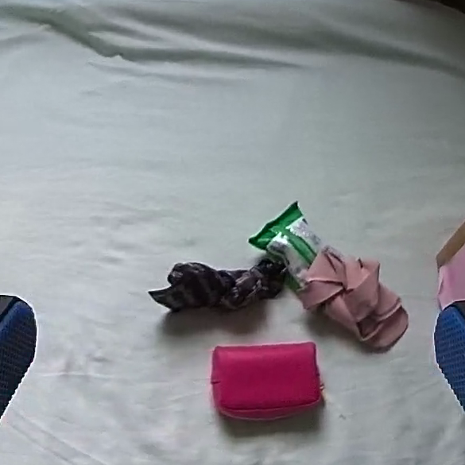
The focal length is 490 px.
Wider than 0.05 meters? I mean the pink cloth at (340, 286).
yes

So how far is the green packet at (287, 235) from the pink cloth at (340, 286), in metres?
0.079 meters

